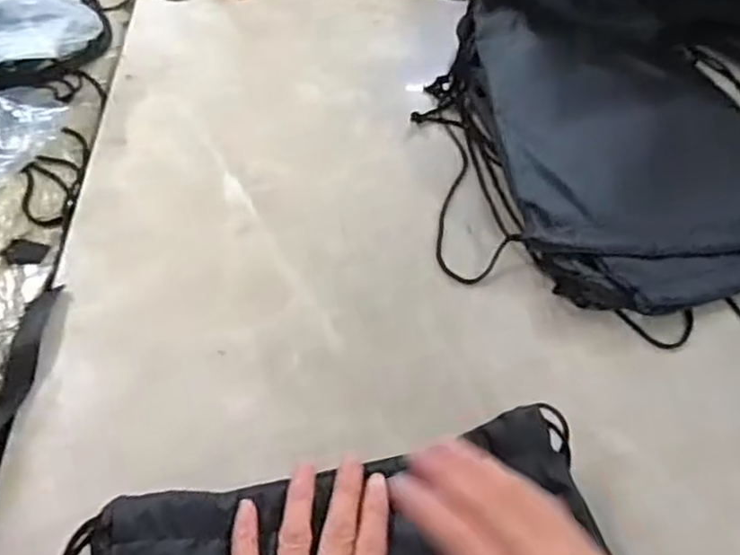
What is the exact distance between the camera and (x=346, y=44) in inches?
28.26

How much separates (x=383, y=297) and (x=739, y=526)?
283 mm

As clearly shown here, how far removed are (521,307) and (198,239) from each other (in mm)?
259

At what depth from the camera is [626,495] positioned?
0.443 meters

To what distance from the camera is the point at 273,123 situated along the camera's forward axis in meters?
0.626

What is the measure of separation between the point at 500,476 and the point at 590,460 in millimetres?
129

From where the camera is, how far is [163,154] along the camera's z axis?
579 mm

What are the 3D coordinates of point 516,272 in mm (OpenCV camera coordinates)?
(119, -5, 546)

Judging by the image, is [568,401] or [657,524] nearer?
[657,524]

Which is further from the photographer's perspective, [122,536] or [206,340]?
[206,340]

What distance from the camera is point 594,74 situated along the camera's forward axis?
661 millimetres

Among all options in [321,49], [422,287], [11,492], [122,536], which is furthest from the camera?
[321,49]

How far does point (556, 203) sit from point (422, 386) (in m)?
0.202

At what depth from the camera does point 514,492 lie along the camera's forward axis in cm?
34.6

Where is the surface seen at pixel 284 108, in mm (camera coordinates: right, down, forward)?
(-83, -164, 643)

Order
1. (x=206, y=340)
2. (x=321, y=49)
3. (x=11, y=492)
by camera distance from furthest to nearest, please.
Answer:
(x=321, y=49) → (x=206, y=340) → (x=11, y=492)

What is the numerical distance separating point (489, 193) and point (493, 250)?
69mm

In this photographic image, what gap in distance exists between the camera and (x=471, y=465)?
0.355 metres

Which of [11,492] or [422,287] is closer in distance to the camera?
[11,492]

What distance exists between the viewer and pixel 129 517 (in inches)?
14.45

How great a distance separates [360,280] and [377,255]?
3.0cm

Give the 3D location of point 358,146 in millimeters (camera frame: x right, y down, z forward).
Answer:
(-10, -122, 619)

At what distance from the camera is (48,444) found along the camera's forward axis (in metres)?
0.426
